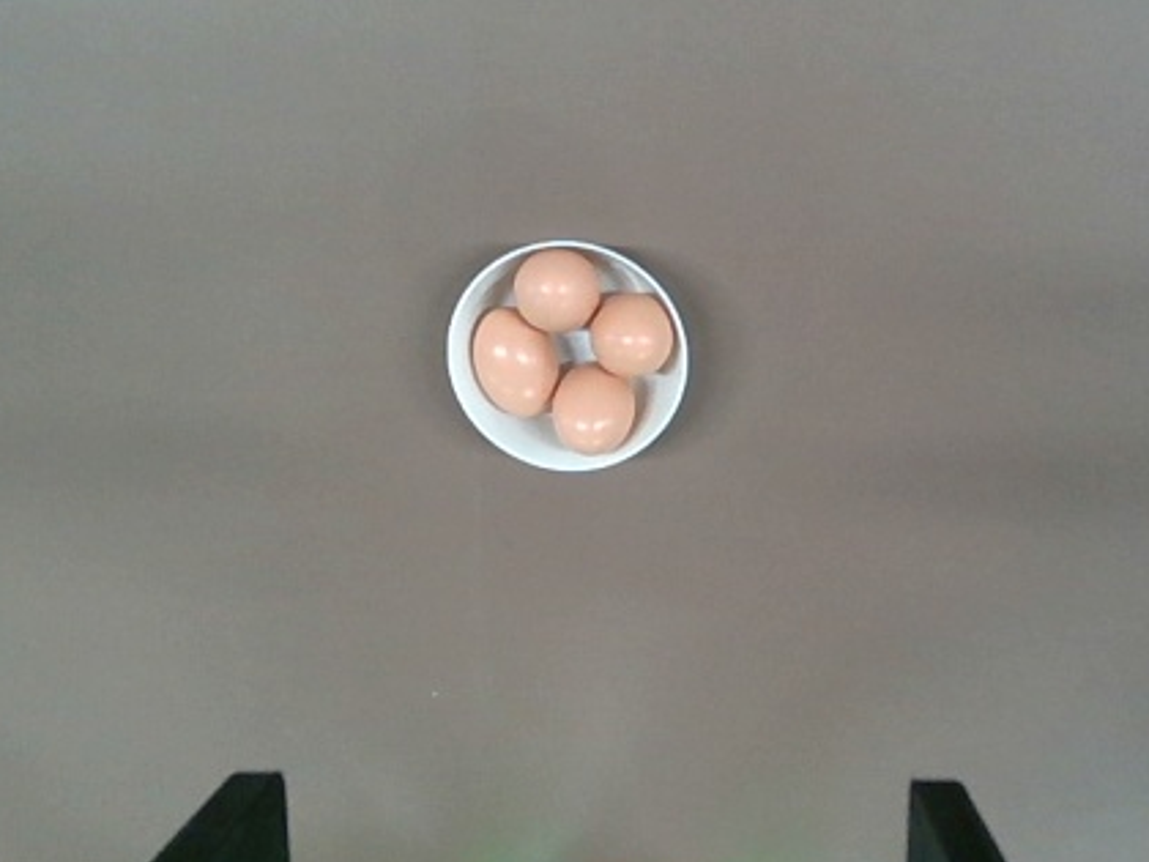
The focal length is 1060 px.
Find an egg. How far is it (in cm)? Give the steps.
Location: (515, 359)
Opposite edges: (474, 333), (551, 394)
Size in pixels = √((551 - 474)² + (394 - 333)²) = 98 px
Actual size ≈ 4.9 cm
Depth = focal length × actual size / size in pixels = 1060 × 4.9 / 98 = 53.0 cm
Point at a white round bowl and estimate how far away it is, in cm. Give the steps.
Location: (526, 439)
Opposite edges: (447, 355), (688, 355)
Size in pixels = 688 - 447 = 241 px
Actual size ≈ 12.1 cm
Depth = focal length × actual size / size in pixels = 1060 × 12.1 / 241 = 53.2 cm
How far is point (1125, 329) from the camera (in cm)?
55.9
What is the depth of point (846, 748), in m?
0.658
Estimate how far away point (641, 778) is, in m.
0.669
